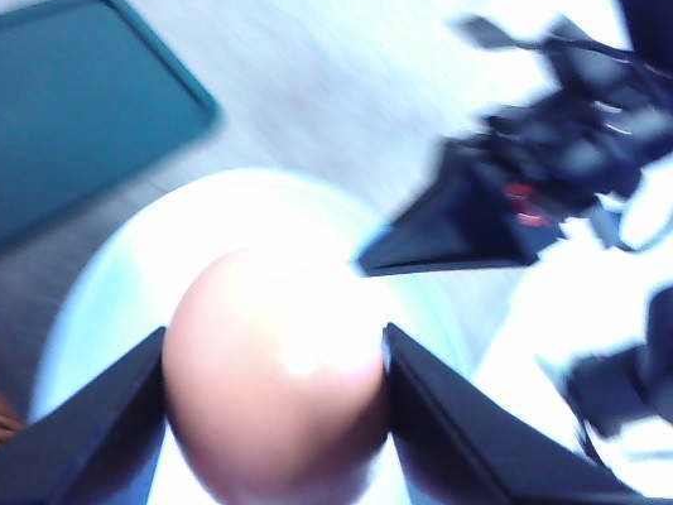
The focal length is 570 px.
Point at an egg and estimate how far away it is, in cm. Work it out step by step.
Position in the image: (273, 360)
Edges: (164, 376), (383, 376)
Size in the image = 383 - 164 = 219 px
Actual size: about 4.0 cm
Depth = focal length * actual size / size in the image = 570 * 4.0 / 219 = 10.4 cm
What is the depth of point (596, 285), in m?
0.537
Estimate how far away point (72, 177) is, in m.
0.375
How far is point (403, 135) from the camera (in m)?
0.539
